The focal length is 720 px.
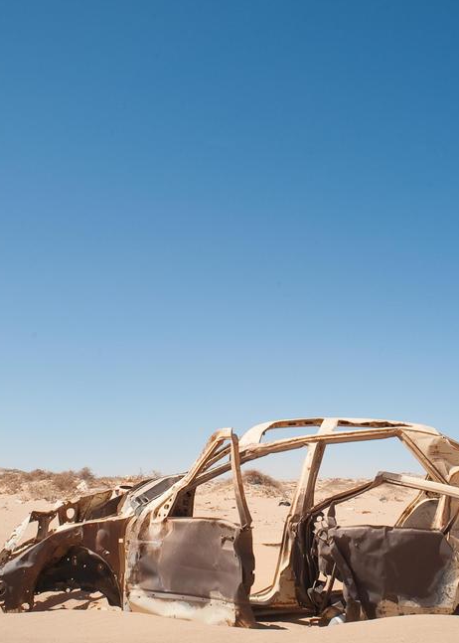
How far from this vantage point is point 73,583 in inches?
281

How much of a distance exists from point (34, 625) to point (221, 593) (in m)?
1.53

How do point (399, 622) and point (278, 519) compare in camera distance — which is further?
point (278, 519)

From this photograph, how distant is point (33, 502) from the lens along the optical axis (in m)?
19.2

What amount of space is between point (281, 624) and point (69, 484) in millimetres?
17301

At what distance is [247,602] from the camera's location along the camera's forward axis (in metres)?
5.75

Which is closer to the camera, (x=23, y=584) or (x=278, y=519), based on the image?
(x=23, y=584)

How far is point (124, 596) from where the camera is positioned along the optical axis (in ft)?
21.1

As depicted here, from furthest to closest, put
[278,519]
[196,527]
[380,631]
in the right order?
[278,519] → [196,527] → [380,631]

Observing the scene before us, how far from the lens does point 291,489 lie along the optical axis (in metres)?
23.0

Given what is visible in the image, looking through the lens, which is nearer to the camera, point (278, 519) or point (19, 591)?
point (19, 591)

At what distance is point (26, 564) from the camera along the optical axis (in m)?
6.97

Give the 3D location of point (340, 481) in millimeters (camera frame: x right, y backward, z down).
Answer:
(3757, -24613, 5432)

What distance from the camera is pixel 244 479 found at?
2080 centimetres

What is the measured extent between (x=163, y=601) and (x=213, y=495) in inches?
516

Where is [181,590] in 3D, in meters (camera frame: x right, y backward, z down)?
(-0.40, -6.09, 2.24)

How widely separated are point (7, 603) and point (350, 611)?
328 cm

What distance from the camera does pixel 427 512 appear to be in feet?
23.5

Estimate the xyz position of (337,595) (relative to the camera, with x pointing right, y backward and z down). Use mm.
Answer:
(988, -6694, 2511)

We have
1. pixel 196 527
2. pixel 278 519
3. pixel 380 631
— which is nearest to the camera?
pixel 380 631

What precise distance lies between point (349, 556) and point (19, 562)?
322cm

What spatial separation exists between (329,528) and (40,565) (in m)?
2.88

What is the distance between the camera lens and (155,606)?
619cm
